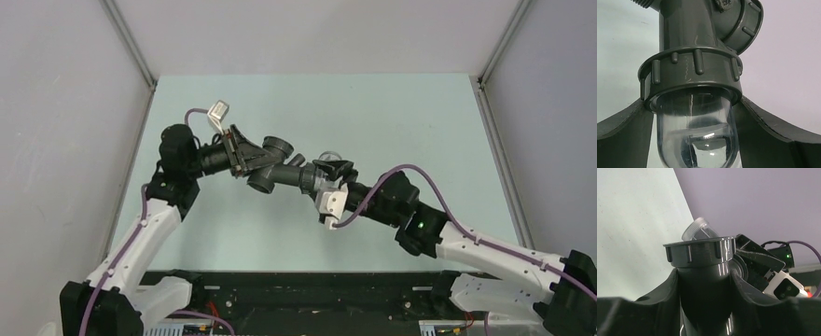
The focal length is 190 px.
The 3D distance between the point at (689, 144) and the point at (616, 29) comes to 42.1 cm.
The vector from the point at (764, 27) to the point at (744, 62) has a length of 14.0 cm.
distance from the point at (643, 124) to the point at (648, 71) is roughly 3.5 cm
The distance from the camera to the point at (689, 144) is 12.2 cm.
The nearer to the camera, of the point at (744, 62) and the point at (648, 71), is the point at (648, 71).
